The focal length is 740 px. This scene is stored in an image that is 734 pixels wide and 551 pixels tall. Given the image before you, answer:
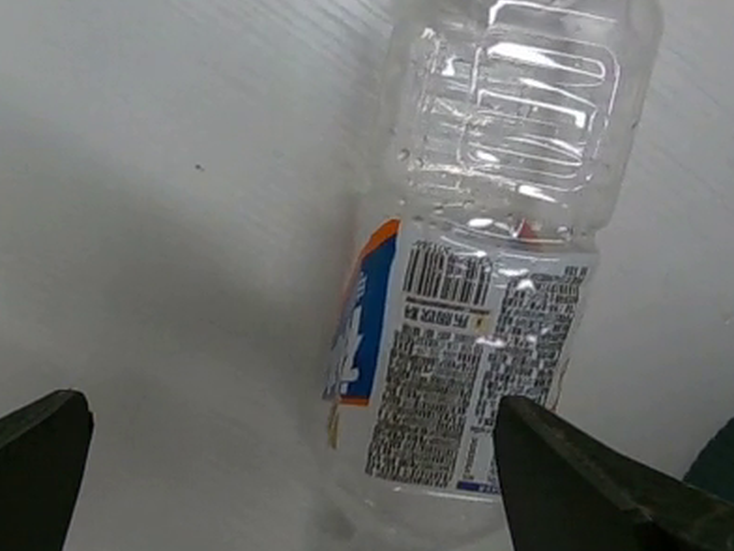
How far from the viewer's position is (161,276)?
0.241 m

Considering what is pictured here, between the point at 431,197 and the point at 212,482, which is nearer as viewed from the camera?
the point at 431,197

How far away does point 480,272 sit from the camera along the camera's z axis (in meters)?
0.190

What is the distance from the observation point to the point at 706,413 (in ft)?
0.901

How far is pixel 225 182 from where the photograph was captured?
0.780ft

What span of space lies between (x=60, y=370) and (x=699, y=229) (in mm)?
224

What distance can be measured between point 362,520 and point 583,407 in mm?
99

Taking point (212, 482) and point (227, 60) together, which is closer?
point (227, 60)

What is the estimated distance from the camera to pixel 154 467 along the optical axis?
0.255 m

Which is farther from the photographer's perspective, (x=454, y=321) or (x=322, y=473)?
(x=322, y=473)

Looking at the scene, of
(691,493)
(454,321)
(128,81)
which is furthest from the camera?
(128,81)

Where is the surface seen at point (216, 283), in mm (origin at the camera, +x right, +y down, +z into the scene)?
(-51, 3, 244)

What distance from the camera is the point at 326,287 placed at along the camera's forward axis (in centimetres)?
24.9

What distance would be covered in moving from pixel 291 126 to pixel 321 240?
1.49 inches

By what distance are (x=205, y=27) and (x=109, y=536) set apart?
0.593 ft

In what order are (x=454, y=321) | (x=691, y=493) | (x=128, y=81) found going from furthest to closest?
(x=128, y=81)
(x=454, y=321)
(x=691, y=493)

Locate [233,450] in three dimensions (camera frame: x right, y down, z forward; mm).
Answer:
(-48, 63, 257)

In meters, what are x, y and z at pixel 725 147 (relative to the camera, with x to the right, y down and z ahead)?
(0.118, -0.042, 0.254)

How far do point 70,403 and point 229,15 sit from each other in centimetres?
13.9

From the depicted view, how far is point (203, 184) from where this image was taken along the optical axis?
0.237m

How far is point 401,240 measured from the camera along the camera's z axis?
0.190 metres

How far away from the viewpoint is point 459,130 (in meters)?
0.206

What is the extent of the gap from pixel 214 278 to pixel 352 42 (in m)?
0.087
